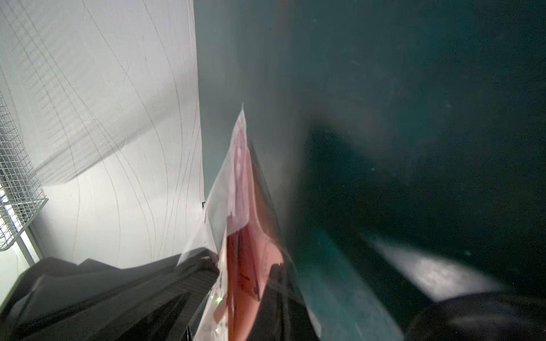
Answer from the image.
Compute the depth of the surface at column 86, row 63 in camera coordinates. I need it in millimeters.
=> Roughly 378 mm.
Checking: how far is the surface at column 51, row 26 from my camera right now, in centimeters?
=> Roughly 34.2 cm.
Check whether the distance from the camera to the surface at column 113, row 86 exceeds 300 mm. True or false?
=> True.
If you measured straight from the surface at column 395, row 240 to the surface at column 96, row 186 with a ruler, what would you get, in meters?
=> Roughly 0.628 m.
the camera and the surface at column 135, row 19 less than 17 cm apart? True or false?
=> False.
